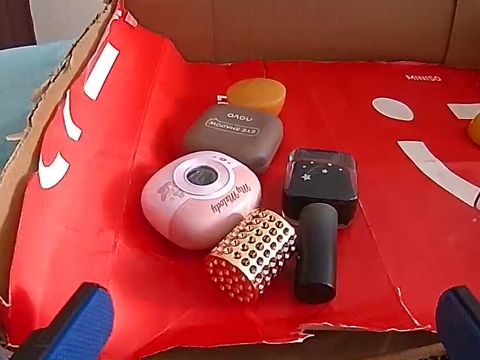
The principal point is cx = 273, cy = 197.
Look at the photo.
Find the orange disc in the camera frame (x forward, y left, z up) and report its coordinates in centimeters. (24.2, 0.9, 5.2)
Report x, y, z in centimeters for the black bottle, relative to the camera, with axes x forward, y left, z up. (16.8, -1.9, -1.4)
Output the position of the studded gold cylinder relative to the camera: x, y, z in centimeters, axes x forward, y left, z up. (14.1, 0.7, -2.8)
